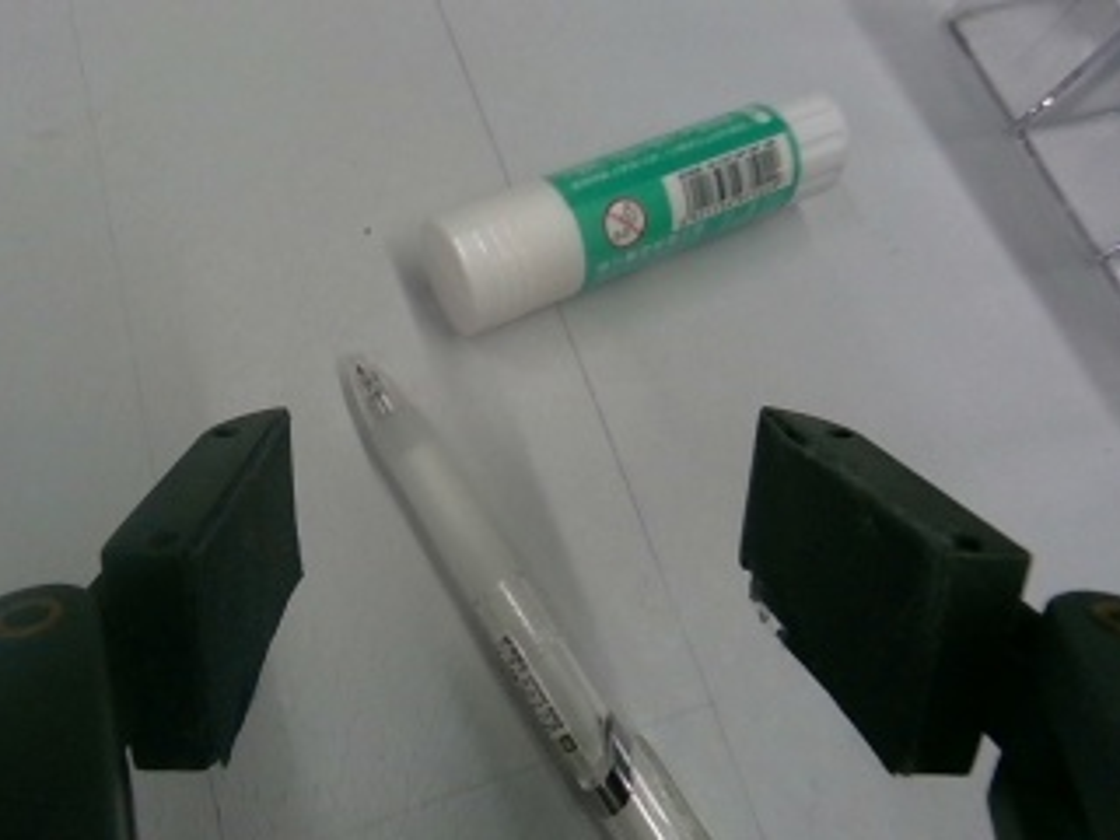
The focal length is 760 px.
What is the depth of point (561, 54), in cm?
19.9
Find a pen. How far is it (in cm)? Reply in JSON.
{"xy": [607, 757], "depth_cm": 13.5}
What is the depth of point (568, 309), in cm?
17.2
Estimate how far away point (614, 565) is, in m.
0.154
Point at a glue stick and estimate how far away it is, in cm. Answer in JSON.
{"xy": [540, 243], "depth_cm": 15.0}
